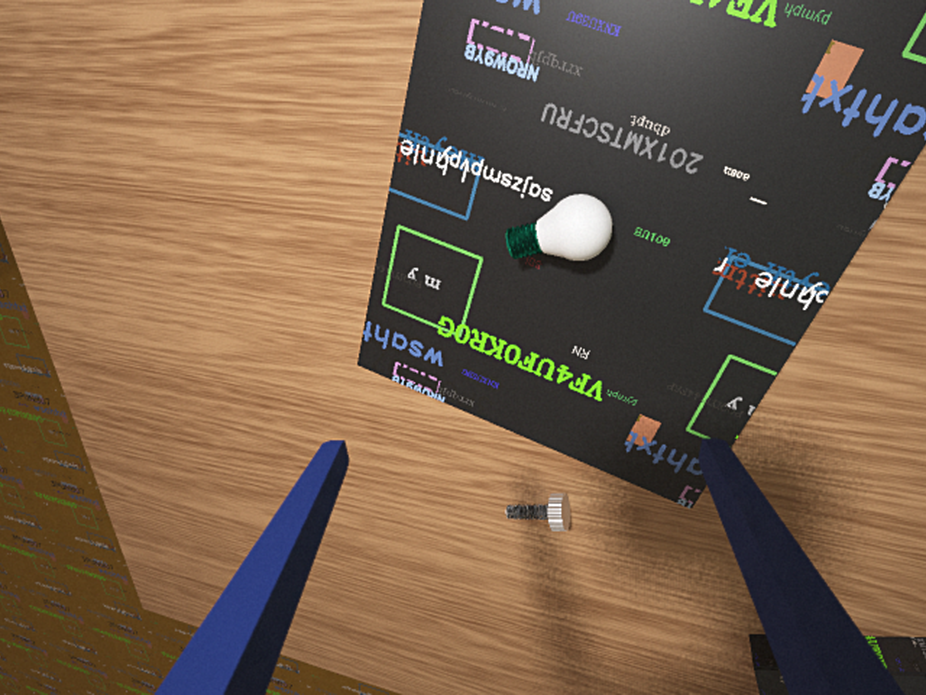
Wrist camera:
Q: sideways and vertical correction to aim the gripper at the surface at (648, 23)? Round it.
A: Move the gripper 0.04 metres to the right and 0.07 metres up.
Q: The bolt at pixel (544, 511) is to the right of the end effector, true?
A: yes
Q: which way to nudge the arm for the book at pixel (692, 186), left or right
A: Hmm, right.
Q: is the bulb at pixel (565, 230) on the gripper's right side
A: yes
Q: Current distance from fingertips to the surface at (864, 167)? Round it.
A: That's about 0.15 metres.
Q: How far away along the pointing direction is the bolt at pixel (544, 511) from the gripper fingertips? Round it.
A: It's 0.12 metres.
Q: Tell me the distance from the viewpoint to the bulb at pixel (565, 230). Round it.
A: Somewhere near 0.18 metres.
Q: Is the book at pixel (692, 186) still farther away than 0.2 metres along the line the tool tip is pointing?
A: no
